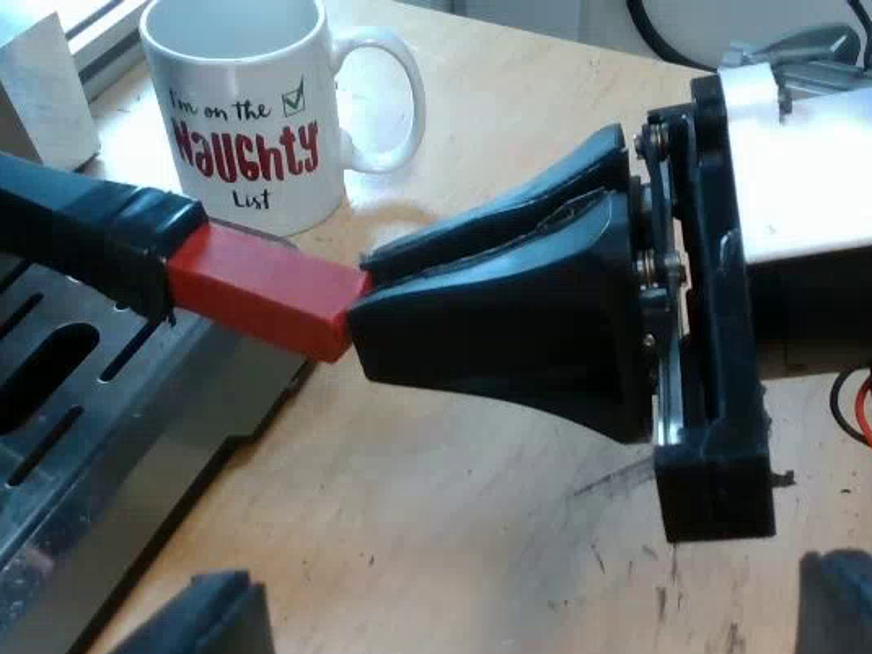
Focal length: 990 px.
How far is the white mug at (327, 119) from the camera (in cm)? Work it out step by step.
Real size ≈ 12.2 cm
Endpoints: (162, 119), (424, 119)
Size in pixels = 424 − 162 = 262 px
Depth = focal length × real size ÷ size in pixels = 990 × 12.2 ÷ 262 = 46.1 cm
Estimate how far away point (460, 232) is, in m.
0.241
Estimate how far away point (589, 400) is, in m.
0.224
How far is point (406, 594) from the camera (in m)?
0.358
